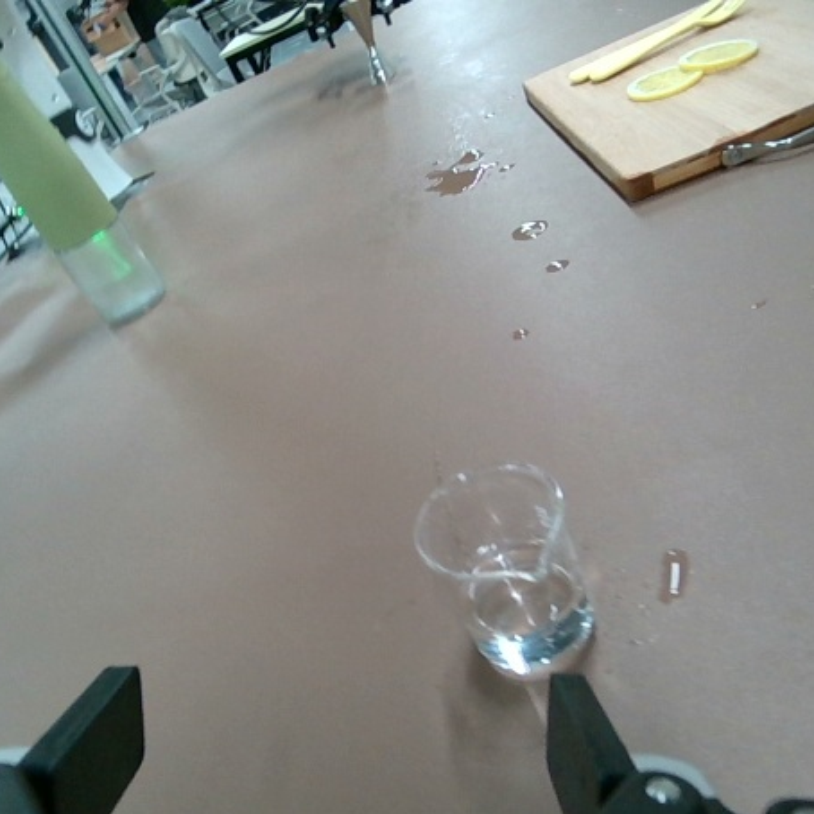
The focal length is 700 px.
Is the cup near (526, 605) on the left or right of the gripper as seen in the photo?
Right

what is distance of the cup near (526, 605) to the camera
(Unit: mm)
230 millimetres

